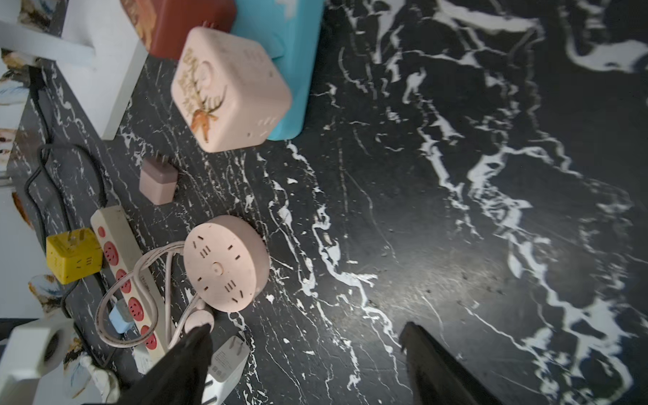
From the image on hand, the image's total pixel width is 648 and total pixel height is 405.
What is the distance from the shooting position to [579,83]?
0.156 metres

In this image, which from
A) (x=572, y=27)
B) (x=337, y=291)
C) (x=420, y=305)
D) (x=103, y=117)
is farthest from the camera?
(x=103, y=117)

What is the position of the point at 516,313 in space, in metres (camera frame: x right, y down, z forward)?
(0.144, 0.078, 0.192)

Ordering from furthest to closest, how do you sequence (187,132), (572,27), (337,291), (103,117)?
1. (103,117)
2. (187,132)
3. (337,291)
4. (572,27)

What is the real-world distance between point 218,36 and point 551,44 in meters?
0.207

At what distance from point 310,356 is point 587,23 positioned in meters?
0.335

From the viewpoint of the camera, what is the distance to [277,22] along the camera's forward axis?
175 millimetres

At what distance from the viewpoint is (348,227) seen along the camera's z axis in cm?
23.0

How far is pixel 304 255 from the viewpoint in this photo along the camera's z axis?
0.255 metres

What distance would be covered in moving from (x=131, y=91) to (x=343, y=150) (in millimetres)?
317

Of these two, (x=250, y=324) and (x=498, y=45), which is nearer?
(x=498, y=45)

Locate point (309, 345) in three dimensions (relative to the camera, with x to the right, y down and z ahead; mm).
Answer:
(-18, 151, 275)

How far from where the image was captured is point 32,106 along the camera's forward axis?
1.457 feet

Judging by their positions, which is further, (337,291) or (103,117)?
(103,117)

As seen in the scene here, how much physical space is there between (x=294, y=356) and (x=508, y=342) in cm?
21.1

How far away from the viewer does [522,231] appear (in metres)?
0.181

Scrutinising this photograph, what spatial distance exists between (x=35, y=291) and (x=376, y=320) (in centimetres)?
84.8

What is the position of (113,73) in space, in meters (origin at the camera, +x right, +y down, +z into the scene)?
(-0.283, -0.161, 0.303)

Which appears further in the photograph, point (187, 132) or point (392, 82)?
point (187, 132)

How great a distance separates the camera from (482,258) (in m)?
0.193

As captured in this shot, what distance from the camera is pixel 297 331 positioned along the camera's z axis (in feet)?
0.909

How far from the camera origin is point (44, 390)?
517 millimetres

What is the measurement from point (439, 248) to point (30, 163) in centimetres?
81.5
